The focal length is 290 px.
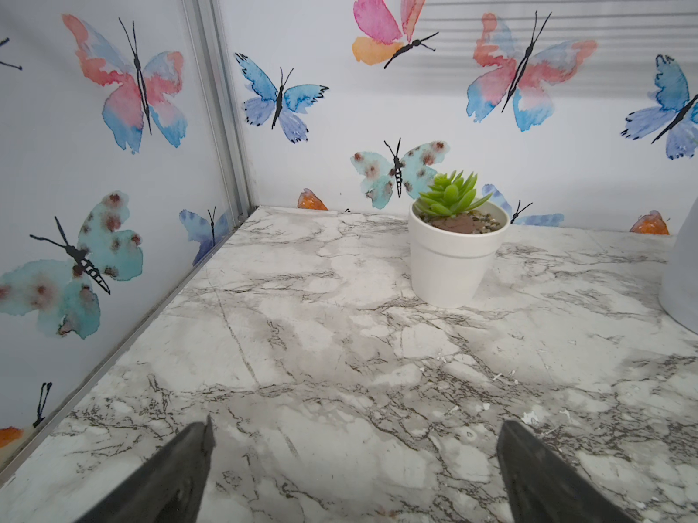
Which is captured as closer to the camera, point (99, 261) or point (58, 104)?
point (58, 104)

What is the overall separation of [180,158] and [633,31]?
589 millimetres

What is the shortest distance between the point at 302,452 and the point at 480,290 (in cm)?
23.9

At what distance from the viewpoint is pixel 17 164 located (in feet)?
0.780

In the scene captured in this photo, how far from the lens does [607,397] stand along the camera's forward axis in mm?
230

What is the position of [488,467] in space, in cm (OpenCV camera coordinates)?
(9.1, 12.6, 19.0)

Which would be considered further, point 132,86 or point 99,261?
point 132,86

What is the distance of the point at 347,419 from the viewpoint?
21.5cm

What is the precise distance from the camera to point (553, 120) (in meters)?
0.412

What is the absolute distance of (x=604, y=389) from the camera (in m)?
0.235

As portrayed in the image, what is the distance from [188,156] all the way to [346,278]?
289mm

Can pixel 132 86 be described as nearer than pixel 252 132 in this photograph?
Yes

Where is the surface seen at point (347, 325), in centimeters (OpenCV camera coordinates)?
(-0.1, 5.9, 28.7)

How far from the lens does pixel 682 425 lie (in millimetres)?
213

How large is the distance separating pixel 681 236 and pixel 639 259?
104mm

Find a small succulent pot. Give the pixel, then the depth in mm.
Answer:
(453,258), 265 mm

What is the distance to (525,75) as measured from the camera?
1.291ft

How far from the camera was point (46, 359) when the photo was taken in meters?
0.265
